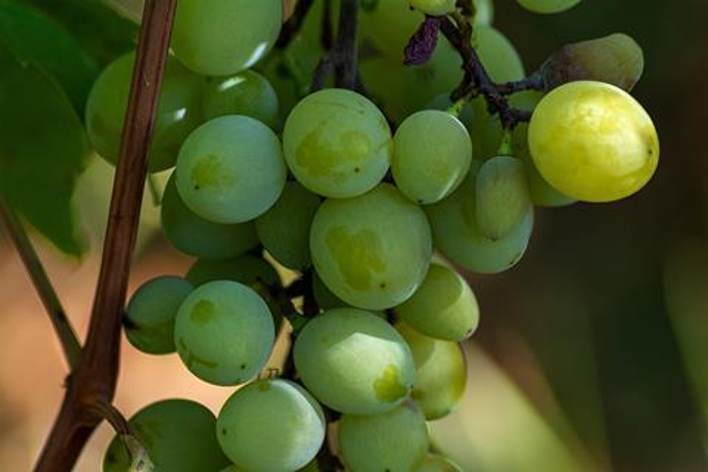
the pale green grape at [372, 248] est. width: 16 mm
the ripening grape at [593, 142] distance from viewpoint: 221 mm
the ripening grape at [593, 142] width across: 15 mm
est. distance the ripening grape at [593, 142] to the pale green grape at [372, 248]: 33 mm
